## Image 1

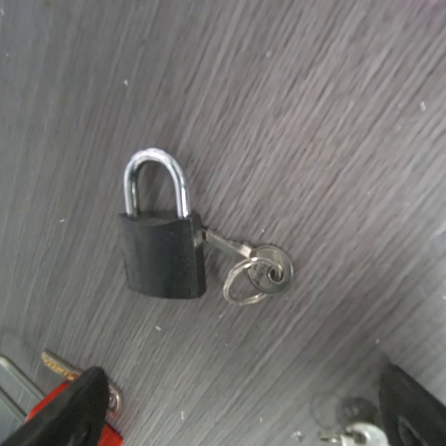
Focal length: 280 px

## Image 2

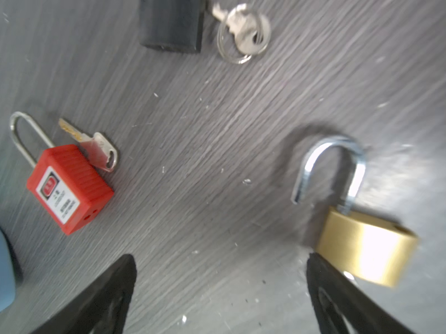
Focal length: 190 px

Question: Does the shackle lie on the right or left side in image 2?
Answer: right

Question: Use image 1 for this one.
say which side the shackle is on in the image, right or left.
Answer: left

